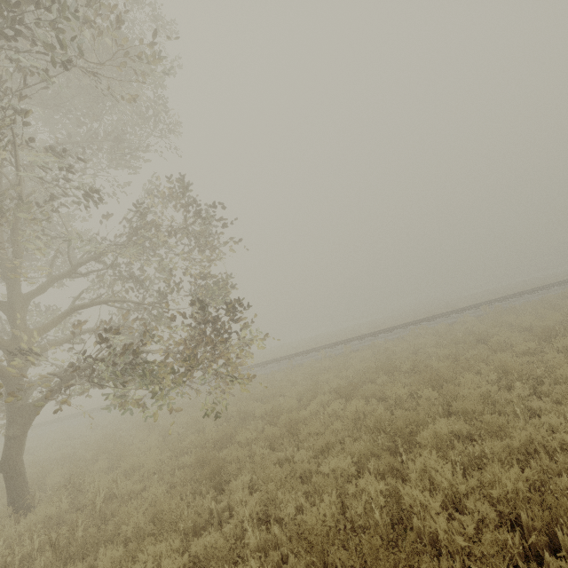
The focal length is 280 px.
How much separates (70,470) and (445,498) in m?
10.0

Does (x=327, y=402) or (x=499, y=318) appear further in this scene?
(x=499, y=318)

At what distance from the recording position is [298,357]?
21500mm

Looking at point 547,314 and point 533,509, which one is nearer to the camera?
point 533,509

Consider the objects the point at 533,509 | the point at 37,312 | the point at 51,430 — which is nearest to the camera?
the point at 533,509

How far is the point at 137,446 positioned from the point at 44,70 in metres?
11.2

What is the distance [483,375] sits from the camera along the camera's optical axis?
26.5ft

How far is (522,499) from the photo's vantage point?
354cm

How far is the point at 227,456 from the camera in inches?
270

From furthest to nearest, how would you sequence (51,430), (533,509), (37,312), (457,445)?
(51,430) > (37,312) > (457,445) > (533,509)

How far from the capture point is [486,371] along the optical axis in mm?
8102

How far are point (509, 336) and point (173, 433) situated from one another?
13.6m

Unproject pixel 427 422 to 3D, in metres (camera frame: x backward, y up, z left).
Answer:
(-6.24, -3.03, -3.15)

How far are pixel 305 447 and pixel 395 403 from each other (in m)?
2.98

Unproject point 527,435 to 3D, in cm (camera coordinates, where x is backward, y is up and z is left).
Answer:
(-436, -232, -374)

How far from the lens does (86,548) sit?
5.56m

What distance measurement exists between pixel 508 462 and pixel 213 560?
4551mm

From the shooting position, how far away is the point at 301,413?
8453 millimetres

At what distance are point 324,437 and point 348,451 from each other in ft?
2.16

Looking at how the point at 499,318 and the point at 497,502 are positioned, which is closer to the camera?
the point at 497,502

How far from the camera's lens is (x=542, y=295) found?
19812 millimetres

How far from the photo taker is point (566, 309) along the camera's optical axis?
1350cm
